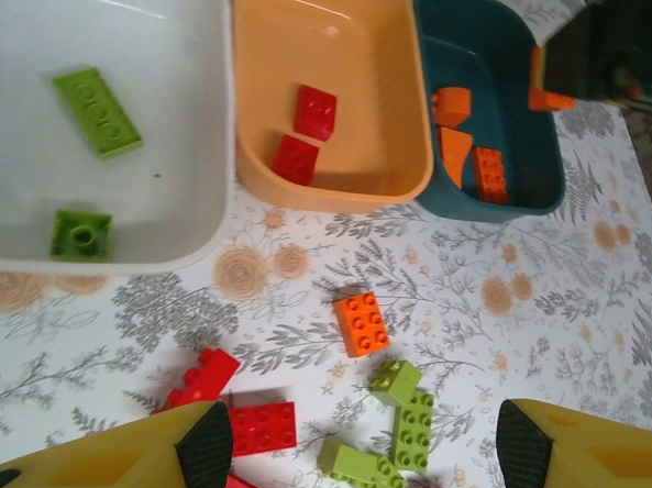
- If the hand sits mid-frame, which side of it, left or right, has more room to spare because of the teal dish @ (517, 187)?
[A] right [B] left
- B
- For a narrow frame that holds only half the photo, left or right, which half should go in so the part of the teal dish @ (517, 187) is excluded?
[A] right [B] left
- B
